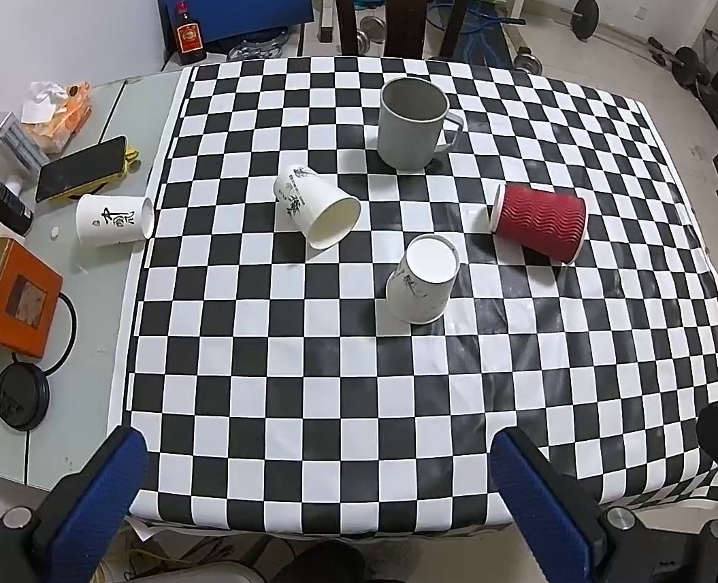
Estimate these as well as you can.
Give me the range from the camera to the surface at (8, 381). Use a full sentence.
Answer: Seen from the camera, the surface at (8, 381) lies at a depth of 0.379 metres.
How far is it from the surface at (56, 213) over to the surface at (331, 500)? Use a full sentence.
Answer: Taking depth into account, the surface at (56, 213) and the surface at (331, 500) are 0.553 metres apart.
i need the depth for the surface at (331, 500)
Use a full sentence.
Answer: By my estimate, the surface at (331, 500) is 0.383 metres from the camera.
